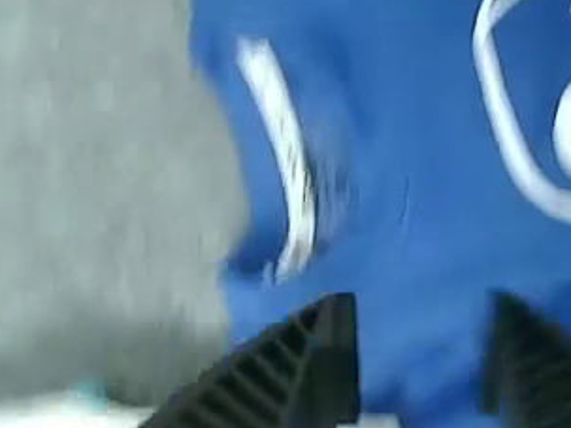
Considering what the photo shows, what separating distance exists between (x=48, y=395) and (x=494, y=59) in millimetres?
209

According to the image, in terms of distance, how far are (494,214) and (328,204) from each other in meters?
0.06

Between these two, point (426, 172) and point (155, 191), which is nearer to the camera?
point (426, 172)

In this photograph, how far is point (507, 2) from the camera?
27.7cm

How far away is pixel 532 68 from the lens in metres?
0.27

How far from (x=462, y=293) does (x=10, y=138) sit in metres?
0.19

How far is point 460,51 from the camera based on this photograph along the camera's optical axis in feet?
0.92

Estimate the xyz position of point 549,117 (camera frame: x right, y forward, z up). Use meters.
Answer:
(0.086, 0.269, 0.031)

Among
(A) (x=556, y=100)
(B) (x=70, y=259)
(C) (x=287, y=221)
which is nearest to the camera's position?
(A) (x=556, y=100)

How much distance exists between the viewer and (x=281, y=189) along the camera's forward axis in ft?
1.01

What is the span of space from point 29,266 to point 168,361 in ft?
0.22

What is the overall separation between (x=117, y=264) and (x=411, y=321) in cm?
11.5

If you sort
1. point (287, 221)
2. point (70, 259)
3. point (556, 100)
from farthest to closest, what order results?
point (70, 259) → point (287, 221) → point (556, 100)

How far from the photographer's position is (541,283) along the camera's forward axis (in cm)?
26.5

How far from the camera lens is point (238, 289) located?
0.31 m

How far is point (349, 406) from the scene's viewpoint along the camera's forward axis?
125 mm

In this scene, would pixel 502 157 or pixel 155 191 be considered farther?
pixel 155 191

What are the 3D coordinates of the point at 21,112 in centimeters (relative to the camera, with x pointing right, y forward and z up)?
(-10.2, 34.9, 4.0)

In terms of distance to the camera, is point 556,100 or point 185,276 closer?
point 556,100

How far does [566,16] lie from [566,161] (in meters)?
0.05

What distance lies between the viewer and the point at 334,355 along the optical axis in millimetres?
121

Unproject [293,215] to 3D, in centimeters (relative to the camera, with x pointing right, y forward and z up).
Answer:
(0.3, 30.8, -0.1)

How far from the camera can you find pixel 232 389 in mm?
113
